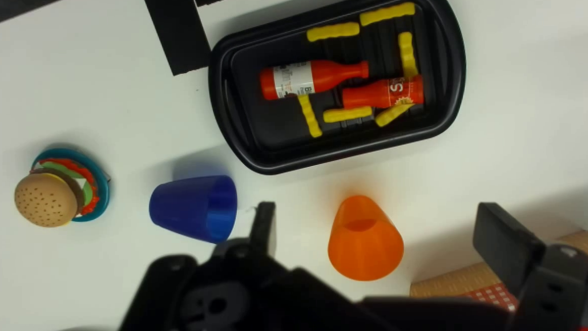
**Estimate depth: the spot at (349, 303). Answer in cm. Use a full sentence.**
The scene depth at the spot at (349, 303) is 8.7 cm.

**What's the distance from my viewpoint to the spot at (565, 111), in cm? Use a full sentence.**
Measured from the camera, the spot at (565, 111) is 39.4 cm away.

**please estimate depth for the spot at (255, 244)
Answer in cm. Use a full sentence.**
The camera's distance to the spot at (255, 244) comes out to 12.3 cm.

**Next, the distance between the spot at (296, 108) and the spot at (349, 303). Answer in cm. Use a full sentence.**
Taking depth into account, the spot at (296, 108) and the spot at (349, 303) are 33.4 cm apart.

**Tell me the distance from the camera to the spot at (361, 169). Answer in cm. Use a full sentence.**
The camera is separated from the spot at (361, 169) by 43.4 cm.

